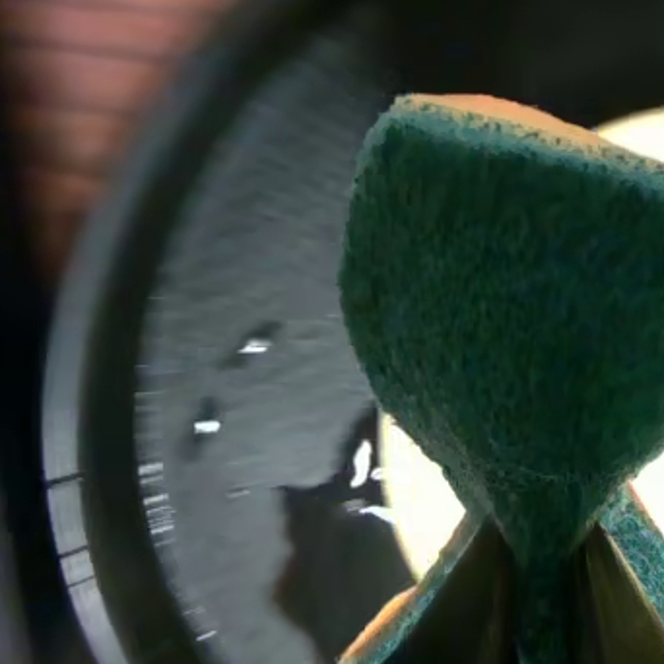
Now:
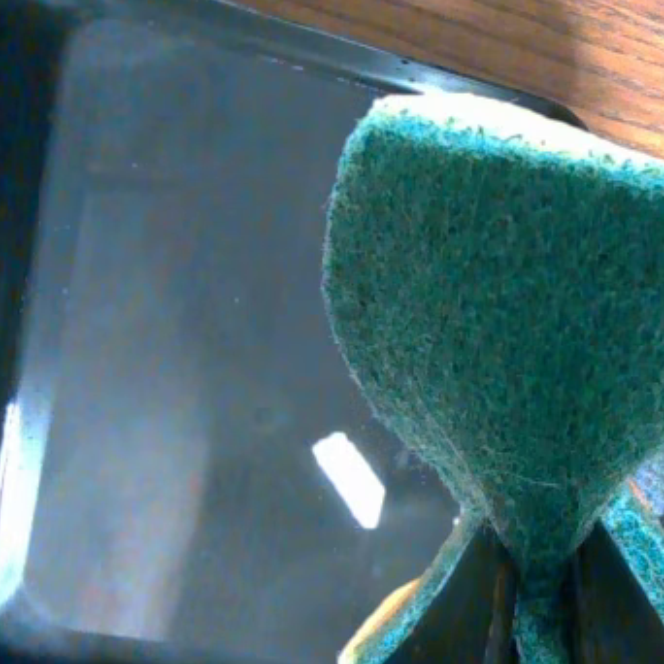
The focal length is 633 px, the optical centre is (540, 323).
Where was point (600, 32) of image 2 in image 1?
out of view
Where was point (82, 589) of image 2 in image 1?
out of view
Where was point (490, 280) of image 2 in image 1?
moved
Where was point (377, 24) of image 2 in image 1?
out of view
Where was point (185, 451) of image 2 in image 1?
out of view
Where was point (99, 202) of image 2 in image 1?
out of view
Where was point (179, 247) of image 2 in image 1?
out of view
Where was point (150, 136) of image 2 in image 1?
out of view
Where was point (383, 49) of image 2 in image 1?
out of view
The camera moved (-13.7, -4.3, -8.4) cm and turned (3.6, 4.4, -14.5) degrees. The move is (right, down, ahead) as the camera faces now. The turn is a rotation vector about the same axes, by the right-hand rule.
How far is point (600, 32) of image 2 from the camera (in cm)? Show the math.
In image 1: out of view, so can't triangulate
Depth by eye ≈ 23.0 cm
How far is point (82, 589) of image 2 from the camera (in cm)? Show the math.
In image 1: out of view, so can't triangulate
Depth by eye ≈ 24.3 cm
